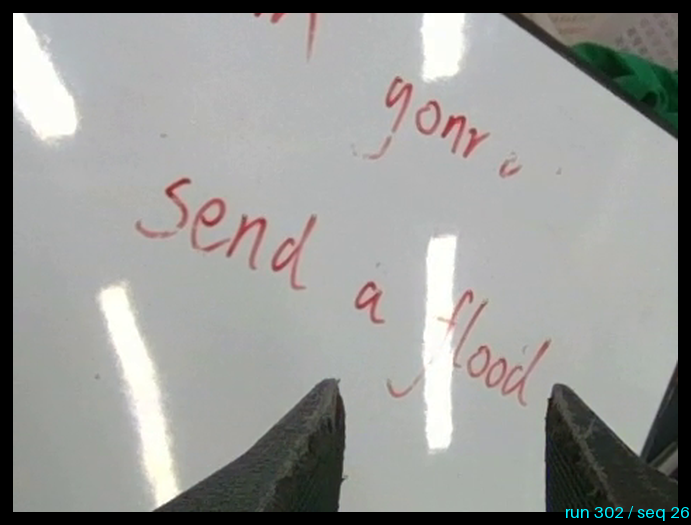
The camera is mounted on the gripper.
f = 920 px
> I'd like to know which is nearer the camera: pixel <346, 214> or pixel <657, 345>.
Pixel <346, 214>
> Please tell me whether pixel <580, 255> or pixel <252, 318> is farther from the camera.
Pixel <580, 255>
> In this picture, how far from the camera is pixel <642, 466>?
10.2 cm
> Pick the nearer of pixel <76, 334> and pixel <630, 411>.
Pixel <76, 334>
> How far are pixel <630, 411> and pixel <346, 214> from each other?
21.4 cm
